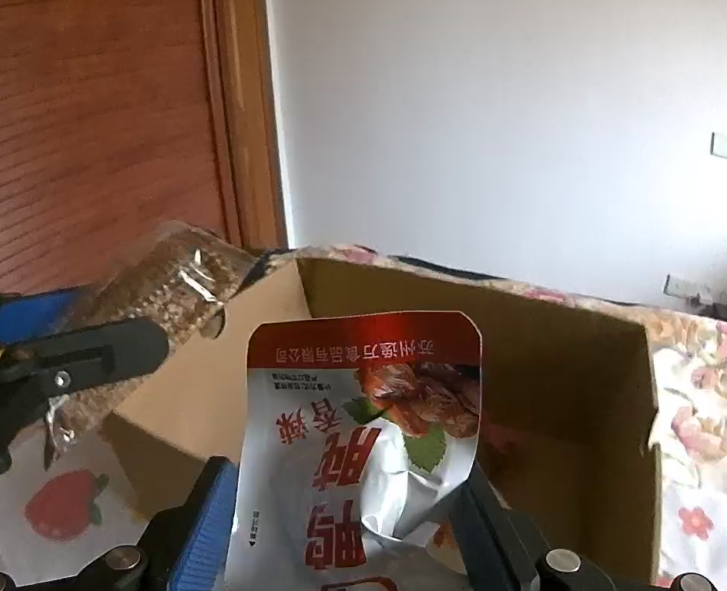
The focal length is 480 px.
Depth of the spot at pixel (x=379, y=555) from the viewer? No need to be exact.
9 centimeters

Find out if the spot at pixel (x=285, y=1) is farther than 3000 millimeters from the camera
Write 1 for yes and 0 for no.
0

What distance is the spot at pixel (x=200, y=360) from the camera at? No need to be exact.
33 centimeters

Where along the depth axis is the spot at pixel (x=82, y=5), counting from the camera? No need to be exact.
68 centimeters

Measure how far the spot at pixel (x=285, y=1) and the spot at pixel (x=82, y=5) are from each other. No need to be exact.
144 centimeters

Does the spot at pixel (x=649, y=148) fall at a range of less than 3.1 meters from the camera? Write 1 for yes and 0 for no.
1

